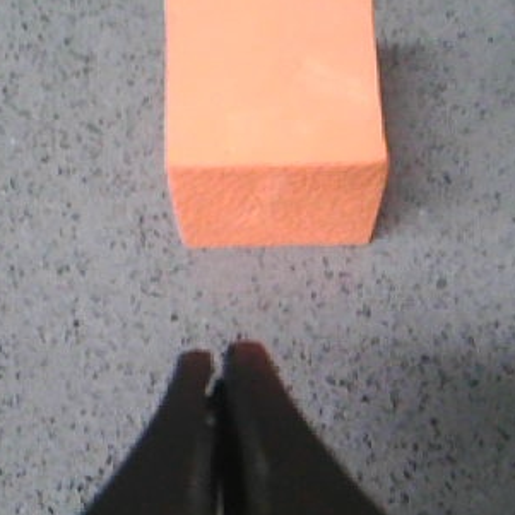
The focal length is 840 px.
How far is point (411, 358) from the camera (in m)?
0.252
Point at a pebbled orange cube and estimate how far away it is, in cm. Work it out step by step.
Pixel: (276, 117)
Edges: (167, 112), (381, 107)
Span in pixels = √((381 − 167)² + (112 − 107)²) = 214 px
Real span ≈ 5.6 cm
Distance from the camera = focal length × real span ÷ span in pixels = 840 × 5.6 ÷ 214 = 22.0 cm
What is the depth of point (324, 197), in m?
0.233
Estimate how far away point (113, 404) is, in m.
0.249
